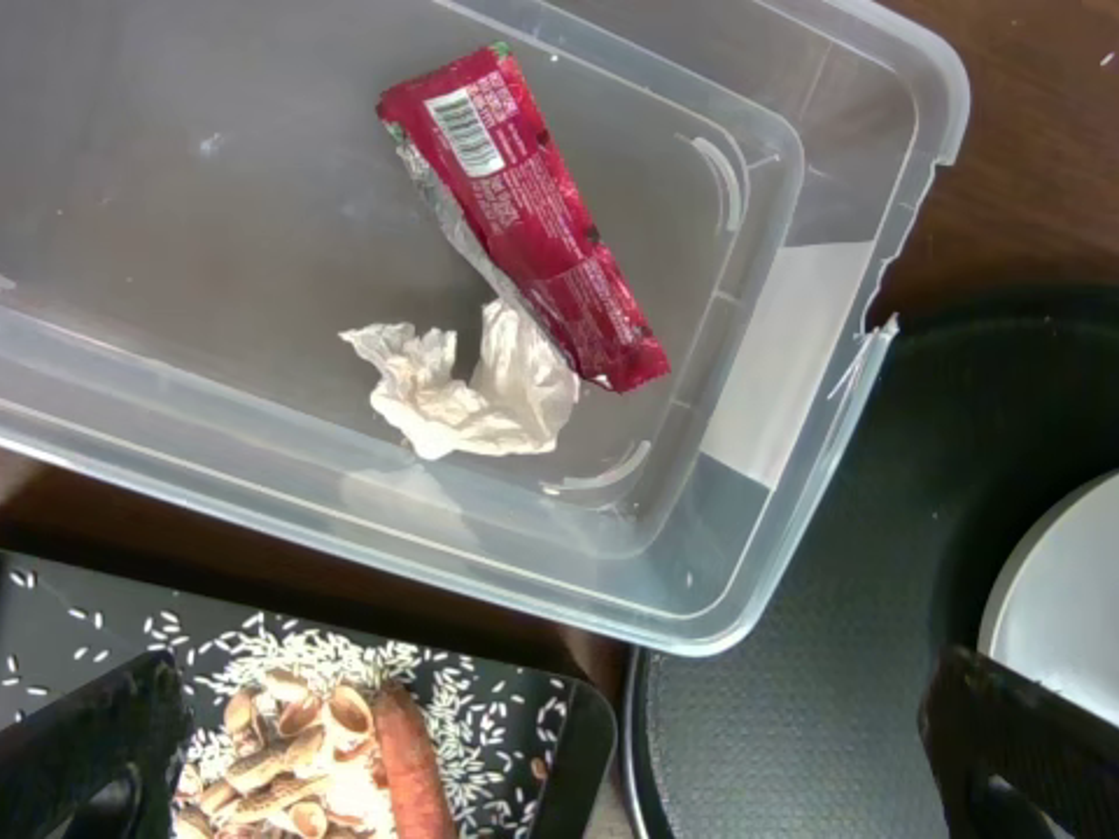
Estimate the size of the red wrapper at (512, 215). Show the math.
Physical span: about 12.7 cm
Edges: (438, 70), (598, 384)
Span in the image = sqrt((598 - 438)^2 + (384 - 70)^2) = 352 px
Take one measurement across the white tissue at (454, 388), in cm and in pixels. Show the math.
Physical span: about 7.4 cm
Edges: (371, 405), (568, 367)
Span in the image = sqrt((568 - 371)^2 + (405 - 367)^2) = 201 px
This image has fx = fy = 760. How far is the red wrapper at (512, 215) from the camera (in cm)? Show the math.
Distance from the camera = focal length * physical span / span in the image = 760 * 12.7 / 352 = 27.4 cm
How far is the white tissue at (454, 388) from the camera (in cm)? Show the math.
Distance from the camera = focal length * physical span / span in the image = 760 * 7.4 / 201 = 28.0 cm
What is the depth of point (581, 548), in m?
0.301
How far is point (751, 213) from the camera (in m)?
0.305
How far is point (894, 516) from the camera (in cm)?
33.5
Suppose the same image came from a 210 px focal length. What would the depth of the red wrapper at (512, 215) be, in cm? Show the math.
Distance from the camera = focal length * physical span / span in the image = 210 * 12.7 / 352 = 7.6 cm
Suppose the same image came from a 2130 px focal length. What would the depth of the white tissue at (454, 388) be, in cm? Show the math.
Distance from the camera = focal length * physical span / span in the image = 2130 * 7.4 / 201 = 78.4 cm
